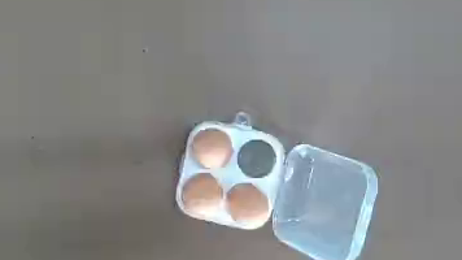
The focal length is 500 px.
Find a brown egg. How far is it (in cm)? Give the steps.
Pixel: (213, 150)
Endpoints: (206, 129), (216, 168)
Size in pixels = √((216 - 206)² + (168 - 129)²) = 40 px
Physical size ≈ 4.1 cm
Depth = focal length · physical size / size in pixels = 500 · 4.1 / 40 = 51.2 cm
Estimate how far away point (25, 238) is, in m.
0.573
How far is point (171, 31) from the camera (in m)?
0.534
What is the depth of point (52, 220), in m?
0.569
